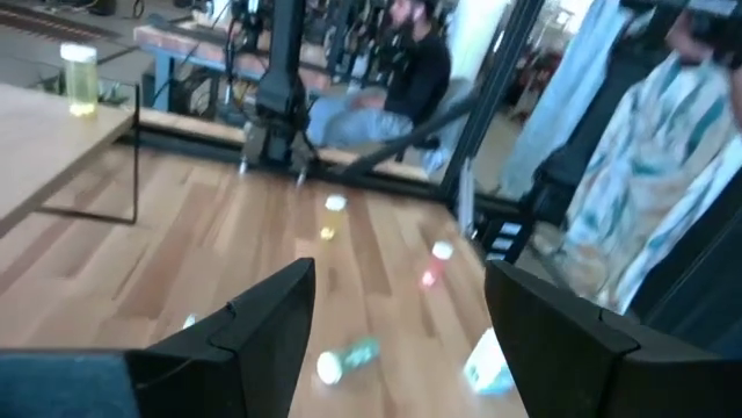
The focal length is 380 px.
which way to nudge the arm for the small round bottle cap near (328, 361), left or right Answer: It's left for the small round bottle cap near (328, 361).
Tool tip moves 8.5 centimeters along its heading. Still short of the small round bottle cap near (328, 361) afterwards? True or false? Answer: true
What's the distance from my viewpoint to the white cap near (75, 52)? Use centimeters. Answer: That's 34.4 centimeters.
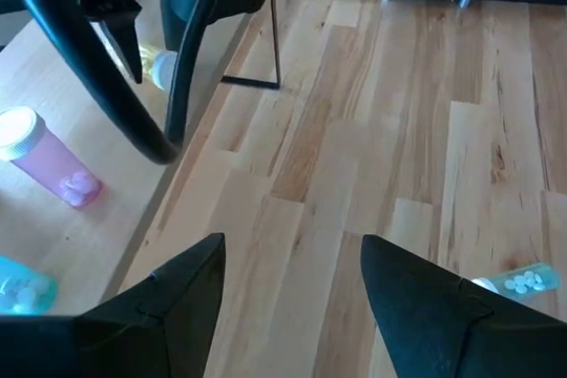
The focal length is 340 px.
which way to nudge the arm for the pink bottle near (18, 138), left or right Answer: It's left for the pink bottle near (18, 138).
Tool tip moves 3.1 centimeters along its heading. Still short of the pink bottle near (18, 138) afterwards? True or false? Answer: true
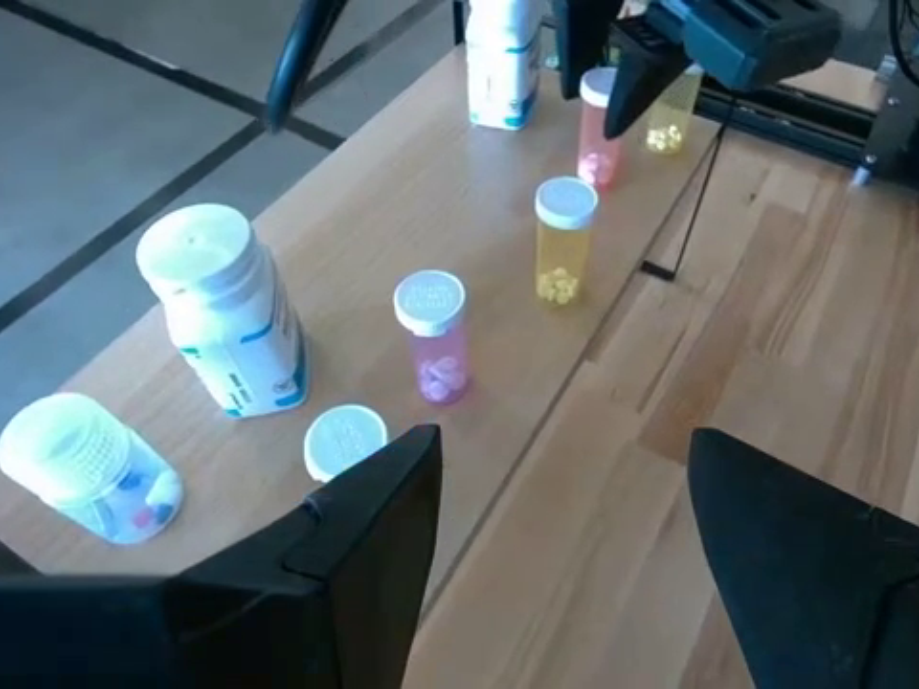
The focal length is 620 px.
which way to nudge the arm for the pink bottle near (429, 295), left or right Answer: It's left for the pink bottle near (429, 295).
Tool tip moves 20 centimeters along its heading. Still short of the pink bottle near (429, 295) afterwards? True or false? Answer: false
